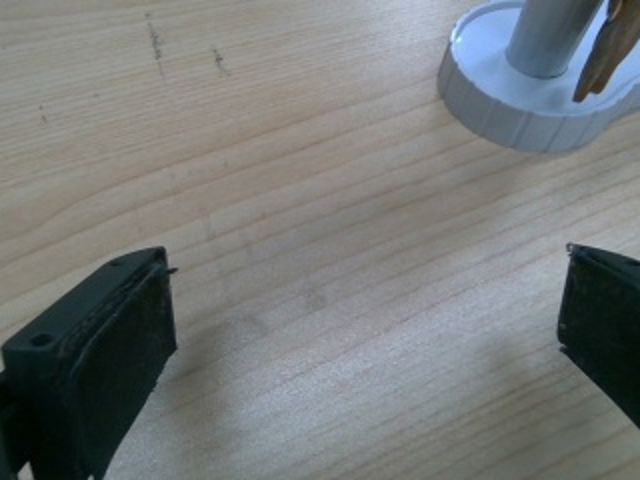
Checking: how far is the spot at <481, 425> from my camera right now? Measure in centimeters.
Looks like 9.9 centimeters.

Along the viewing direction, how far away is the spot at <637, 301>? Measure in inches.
Roughly 2.8 inches.

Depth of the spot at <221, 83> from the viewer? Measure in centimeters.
About 15.3 centimeters from the camera.

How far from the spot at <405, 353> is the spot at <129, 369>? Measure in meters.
Looks like 0.064 meters.

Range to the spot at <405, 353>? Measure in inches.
Looks like 4.2 inches.

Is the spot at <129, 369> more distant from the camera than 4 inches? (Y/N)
N.

